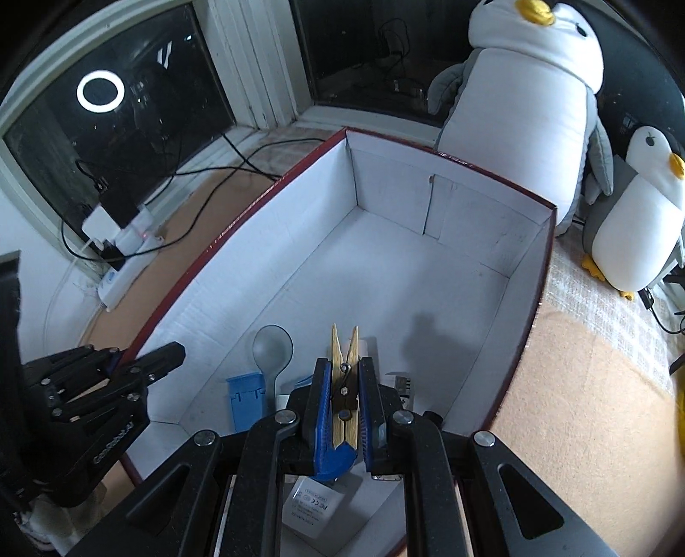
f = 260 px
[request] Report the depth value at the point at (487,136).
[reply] 18.3 cm.
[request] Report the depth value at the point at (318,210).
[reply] 23.6 cm.
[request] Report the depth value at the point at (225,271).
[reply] 17.7 cm.
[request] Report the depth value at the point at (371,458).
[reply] 6.4 cm.
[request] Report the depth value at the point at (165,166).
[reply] 34.6 cm.
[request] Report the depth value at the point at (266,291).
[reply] 23.3 cm.
